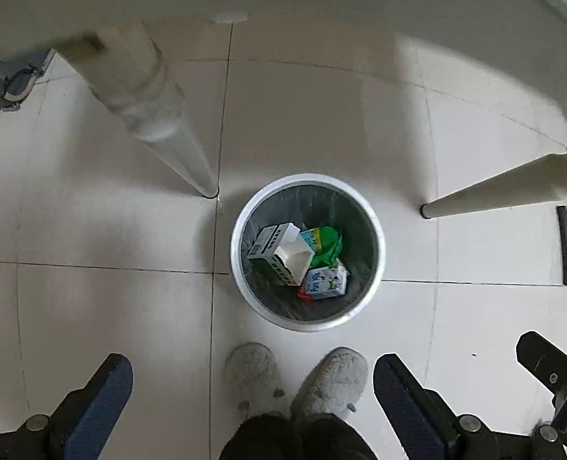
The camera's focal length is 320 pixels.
Query: dist the surface at (x=418, y=341) to the surface at (x=523, y=287) in millimeters? Roughly is fine. Spell it out.
Result: Four hundred sixty-seven millimetres
Query: Which object, the surface at (x=259, y=347) or the surface at (x=523, y=287), has more distance to the camera?
Result: The surface at (x=523, y=287)
Query: I'd like the distance from the camera to the surface at (x=418, y=341). In millimeters, please. Roughly is fine. Spell it out.
Result: Seven hundred sixty-five millimetres
Query: Which sits further from the lens, the surface at (x=269, y=120) or the surface at (x=477, y=71)?
Result: The surface at (x=477, y=71)
Query: Find the distance between the surface at (x=232, y=146) and the camera. In millimeters, please. Roughly is fine. Spell it out.
Result: Seven hundred sixty-five millimetres
Query: camera to the surface at (x=511, y=338) distance pls
In millimeters, please. Roughly is fine. Spell it out.
Result: Eight hundred eight millimetres
